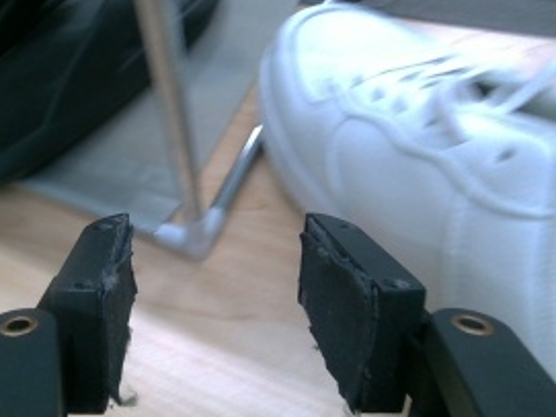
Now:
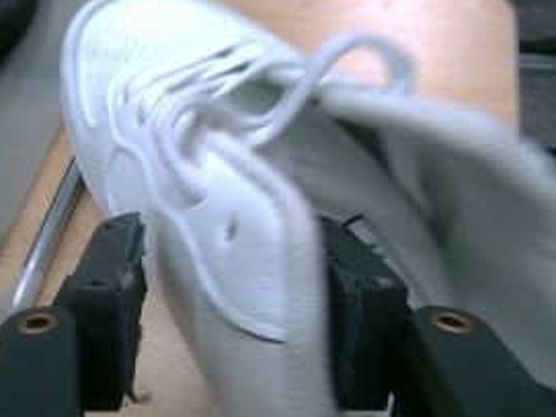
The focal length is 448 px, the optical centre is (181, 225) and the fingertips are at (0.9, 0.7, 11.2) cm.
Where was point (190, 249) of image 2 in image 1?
[455, 169]
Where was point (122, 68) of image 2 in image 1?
[347, 60]
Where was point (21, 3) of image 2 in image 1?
[207, 8]
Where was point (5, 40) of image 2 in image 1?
[192, 35]
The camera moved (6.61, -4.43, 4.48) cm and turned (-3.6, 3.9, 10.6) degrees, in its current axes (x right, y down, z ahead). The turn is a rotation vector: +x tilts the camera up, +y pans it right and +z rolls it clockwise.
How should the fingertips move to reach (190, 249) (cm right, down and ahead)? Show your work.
Match in image 1: (455, 169)
Lens distortion: small
Without the rotation = (455, 169) rotated by (3.6, -3.9, -10.6) degrees = (401, 97)
Shift in x = 401 - 190 = 211 px
Pixels from centre = 401 - 181 = 220 px
Depth = (focal length * move right - pixels from centre * move ahead) / shift = (448 * 6.61 - 220 * 4.48) / 211 = (2961.28 - 985.6) / 211 = 1975.68 / 211 = 9.4 cm
Right of the camera = (x - centre x) * depth / focal length = (190 - 181) * 9.4 / 448 = 0.2 cm
Down from the camera = (y - centre y) * depth / focal length = (249 - 225) * 9.4 / 448 = 0.5 cm
From the fingertips = (right, down, depth) - fingertips = (0.2, 0.5, 9.4) - (0.9, 0.7, 11.2) = (-0.7, -0.2, -1.8) cm
Would closing now pinch that exact spot? yes
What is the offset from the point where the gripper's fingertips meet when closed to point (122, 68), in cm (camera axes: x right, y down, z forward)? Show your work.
Match in image 1: (347, 60)
Lens distortion: small
Without the rotation = (347, 60) rotated by (3.6, -3.9, -10.6) degrees = (282, 6)
Shift in x = 282 - 122 = 160 px
Pixels from centre = 282 - 181 = 101 px
Depth = (focal length * move right - pixels from centre * move ahead) / shift = (448 * 6.61 - 101 * 4.48) / 160 = (2961.28 - 452.48) / 160 = 2508.8 / 160 = 15.7 cm
Right of the camera = (x - centre x) * depth / focal length = (122 - 181) * 15.7 / 448 = -2.1 cm
Down from the camera = (y - centre y) * depth / focal length = (68 - 225) * 15.7 / 448 = -5.5 cm
From the fingertips = (right, down, depth) - fingertips = (-2.1, -5.5, 15.7) - (0.9, 0.7, 11.2) = (-3.0, -6.2, 4.5) cm
Would closing now pinch that exact spot? no
